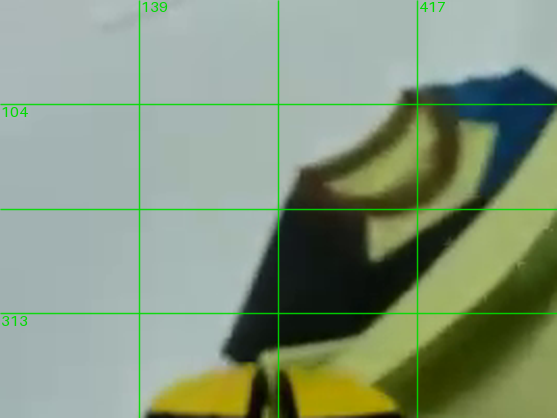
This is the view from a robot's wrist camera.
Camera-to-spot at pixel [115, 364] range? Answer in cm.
21.0 cm
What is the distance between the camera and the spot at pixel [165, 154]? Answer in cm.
30.6 cm
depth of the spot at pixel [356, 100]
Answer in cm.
33.3 cm
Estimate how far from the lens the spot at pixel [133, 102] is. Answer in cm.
34.8 cm
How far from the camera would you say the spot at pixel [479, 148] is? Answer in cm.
29.0 cm
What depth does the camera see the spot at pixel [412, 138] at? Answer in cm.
29.7 cm
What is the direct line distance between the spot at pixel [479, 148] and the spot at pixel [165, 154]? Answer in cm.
22.4 cm
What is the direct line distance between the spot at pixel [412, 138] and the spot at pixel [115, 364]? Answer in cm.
23.8 cm
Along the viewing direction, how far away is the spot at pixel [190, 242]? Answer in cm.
25.8 cm
